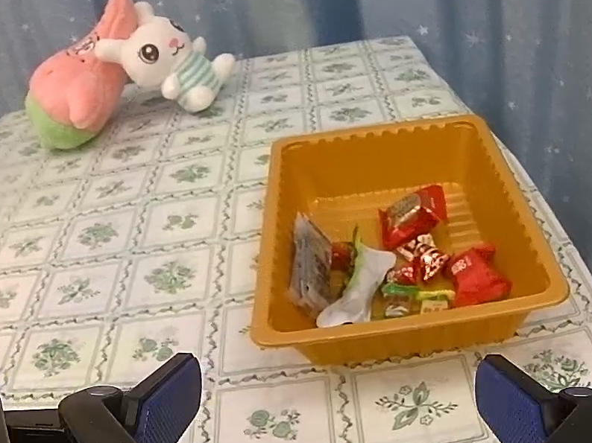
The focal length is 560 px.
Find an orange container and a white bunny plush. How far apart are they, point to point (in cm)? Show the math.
Orange container: at (333, 176), depth ~ 57.1 cm
White bunny plush: at (155, 56), depth ~ 72.9 cm
Difference in the image plane ~ 31.4 cm
Depth difference = 72.9 - 57.1 = 15.8 cm
Total distance = sqrt(difference in the image plane**2 + depth difference**2) = sqrt(31.4**2 + 15.8**2) = 35.2 cm
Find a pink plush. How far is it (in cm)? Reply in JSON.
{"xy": [77, 89], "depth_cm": 69.1}
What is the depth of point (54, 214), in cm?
63.1
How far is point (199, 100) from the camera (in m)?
0.760
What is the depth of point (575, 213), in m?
1.132
